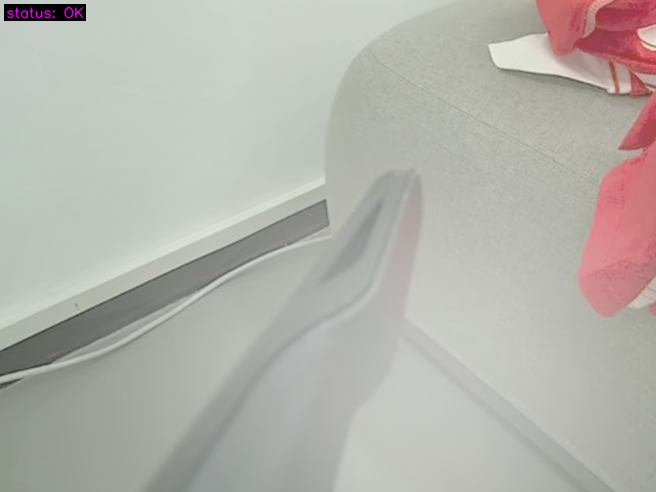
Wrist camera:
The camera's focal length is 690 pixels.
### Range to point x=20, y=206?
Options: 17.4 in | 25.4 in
25.4 in

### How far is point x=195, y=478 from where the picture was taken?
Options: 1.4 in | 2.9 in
2.9 in

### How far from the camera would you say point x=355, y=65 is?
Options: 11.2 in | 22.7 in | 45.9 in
22.7 in

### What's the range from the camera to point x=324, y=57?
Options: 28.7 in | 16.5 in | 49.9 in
28.7 in

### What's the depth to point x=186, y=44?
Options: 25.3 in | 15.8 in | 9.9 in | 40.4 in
25.3 in

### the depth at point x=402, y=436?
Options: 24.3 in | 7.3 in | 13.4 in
24.3 in

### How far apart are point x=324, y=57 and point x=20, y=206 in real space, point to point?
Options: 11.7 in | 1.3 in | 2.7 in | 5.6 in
11.7 in

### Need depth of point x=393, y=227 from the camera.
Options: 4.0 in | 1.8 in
4.0 in

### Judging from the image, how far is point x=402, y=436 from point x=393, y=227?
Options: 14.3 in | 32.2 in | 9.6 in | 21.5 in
21.5 in

